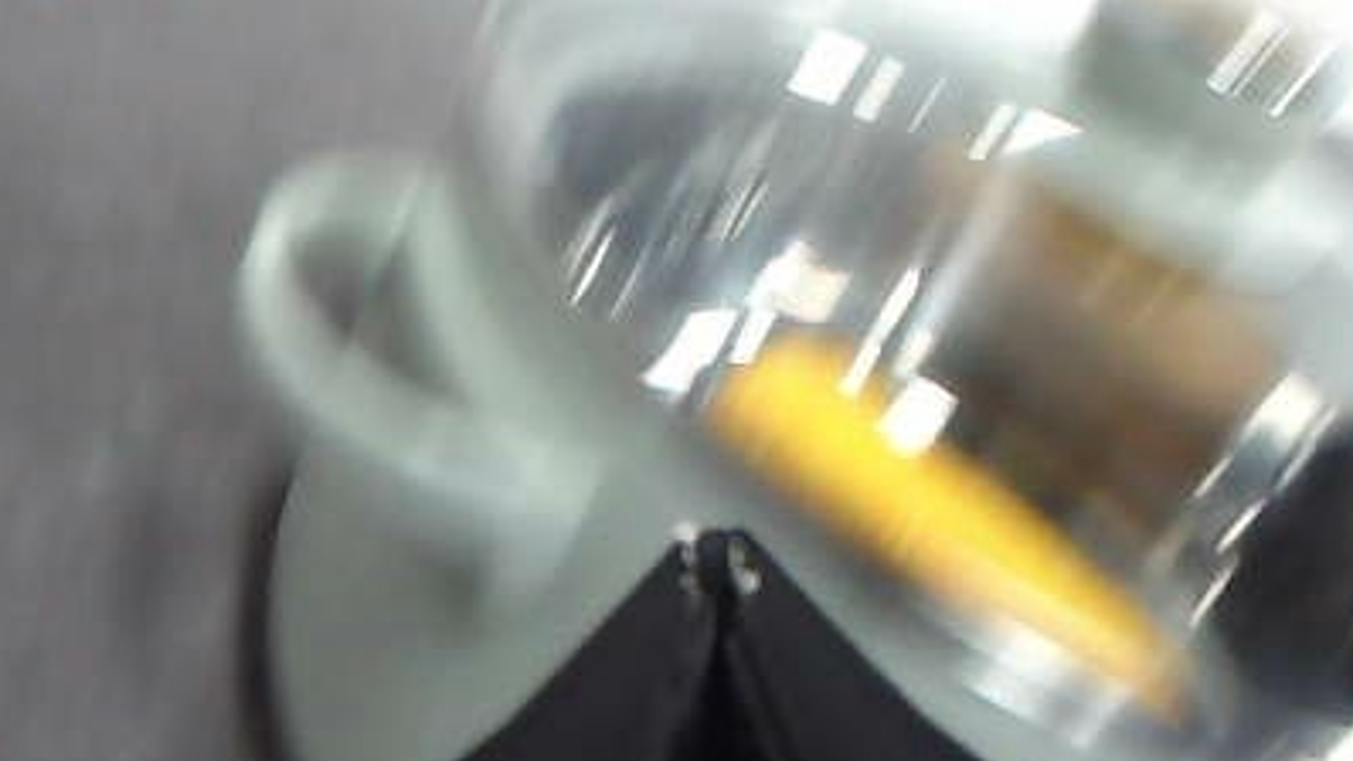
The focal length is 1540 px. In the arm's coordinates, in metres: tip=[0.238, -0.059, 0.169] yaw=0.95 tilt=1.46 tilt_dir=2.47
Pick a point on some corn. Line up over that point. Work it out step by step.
Corn: pixel (912, 490)
Spot straight below the gripper: below the picture
Gap right in the picture: about 0.076 m
Gap up in the picture: about 0.155 m
Picture right, in the arm's axes = (cos(yaw), sin(yaw)) = (cos(0.95), sin(0.95)) = (0.582, 0.813)
Picture up, in the arm's axes = (-sin(yaw), cos(yaw)) = (-0.813, 0.582)
Move = gap right * picture right + gap up * picture up = 0.076 * (0.582, 0.813) + 0.155 * (-0.813, 0.582) = (-0.082, 0.152) m
Goal = tip + move = (0.238, -0.059) + (-0.082, 0.152) = (0.156, 0.093) m
Distance to move = sqrt((-0.082)^2 + 0.152^2) = 0.173 m
Lined up before the move (within 0.02 m)? 0.173 >= 0.02, so no
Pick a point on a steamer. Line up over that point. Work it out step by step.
Steamer: pixel (402, 439)
Spot straight below the gripper: below the picture
Gap right in the picture: about -0.028 m
Gap up in the picture: about 0.070 m
Picture right, in the arm's axes = (cos(yaw), sin(yaw)) = (cos(0.95), sin(0.95)) = (0.582, 0.813)
Picture up, in the arm's axes = (-sin(yaw), cos(yaw)) = (-0.813, 0.582)
Move = gap right * picture right + gap up * picture up = -0.028 * (0.582, 0.813) + 0.070 * (-0.813, 0.582) = (-0.073, 0.018) m
Goal = tip + move = (0.238, -0.059) + (-0.073, 0.018) = (0.165, -0.041) m
Distance to move = sqrt((-0.073)^2 + 0.018^2) = 0.075 m
Lined up before the move (within 0.02 m)? 0.075 >= 0.02, so no
